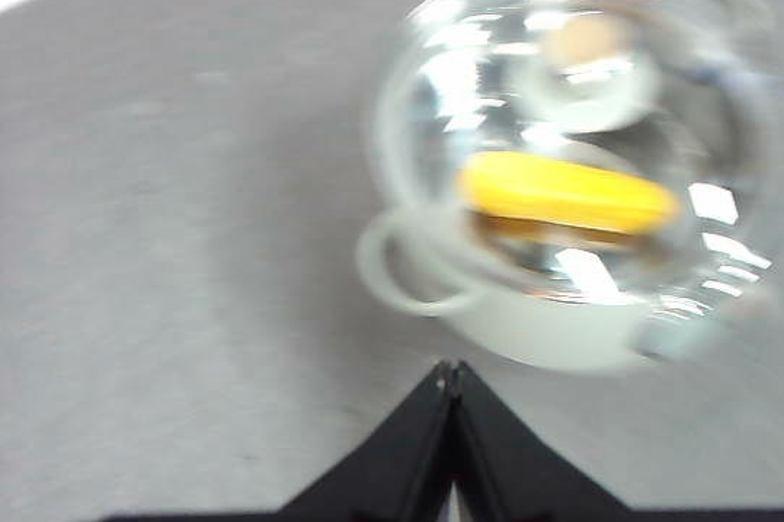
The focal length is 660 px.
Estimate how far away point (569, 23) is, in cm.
34.0
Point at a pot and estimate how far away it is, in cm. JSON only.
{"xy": [557, 323], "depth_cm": 36.3}
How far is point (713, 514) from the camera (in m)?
0.057
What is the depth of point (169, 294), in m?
0.511
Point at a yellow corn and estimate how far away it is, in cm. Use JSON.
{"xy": [570, 192], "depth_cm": 41.8}
